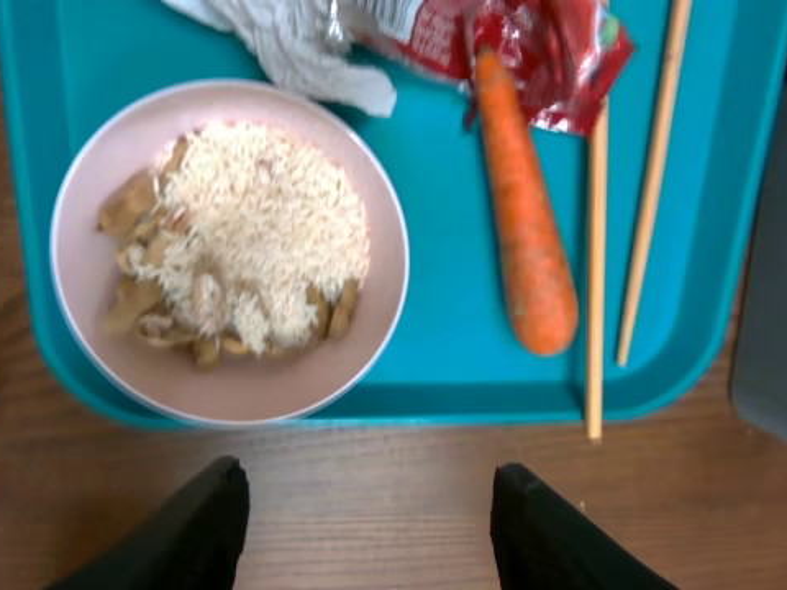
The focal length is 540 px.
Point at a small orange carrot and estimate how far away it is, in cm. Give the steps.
Pixel: (536, 271)
Opposite edges: (492, 53), (552, 353)
Apparent span = √((552 - 492)² + (353 - 53)²) = 306 px
Physical span ≈ 12.4 cm
Depth = focal length × physical span / apparent span = 540 × 12.4 / 306 = 21.9 cm
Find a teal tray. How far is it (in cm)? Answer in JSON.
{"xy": [92, 54], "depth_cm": 20.1}
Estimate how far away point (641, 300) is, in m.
0.252
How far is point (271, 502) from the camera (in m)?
0.262
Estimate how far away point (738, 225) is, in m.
0.232
